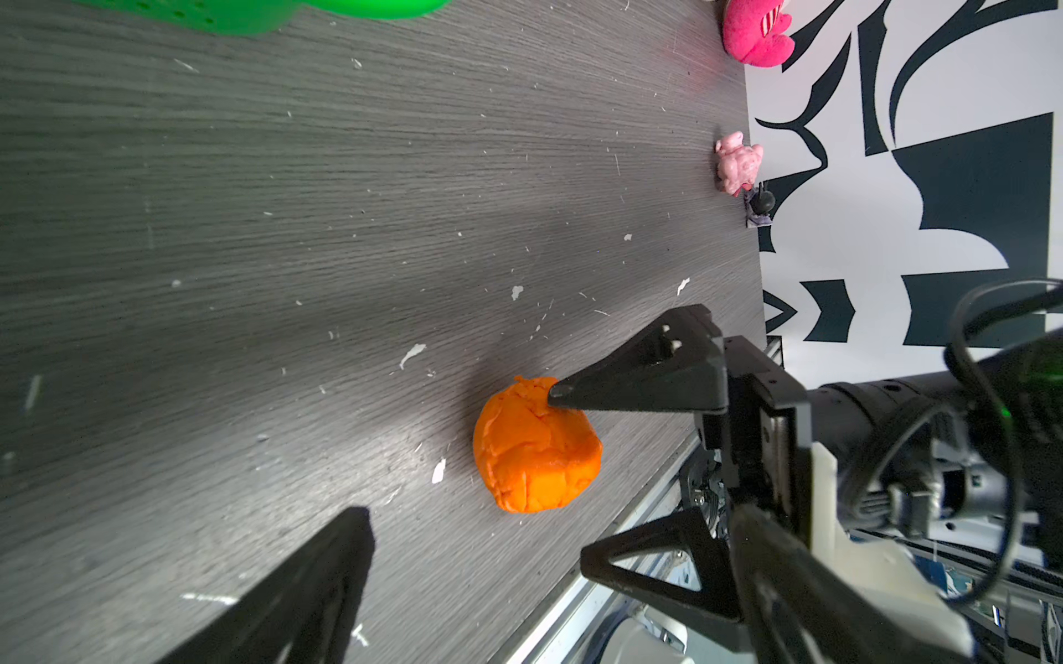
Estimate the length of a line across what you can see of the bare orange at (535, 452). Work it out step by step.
True size ≈ 6.2 cm
Edges: (491, 397), (573, 499)
Apparent size = sqrt((573 - 491)^2 + (499 - 397)^2) = 131 px
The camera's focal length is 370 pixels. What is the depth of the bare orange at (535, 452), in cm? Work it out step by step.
Depth = focal length * true size / apparent size = 370 * 6.2 / 131 = 17.5 cm
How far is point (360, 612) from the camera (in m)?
0.165
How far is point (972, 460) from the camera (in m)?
0.144
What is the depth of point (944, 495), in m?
0.151
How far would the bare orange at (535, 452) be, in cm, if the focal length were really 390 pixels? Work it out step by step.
Depth = focal length * true size / apparent size = 390 * 6.2 / 131 = 18.5 cm
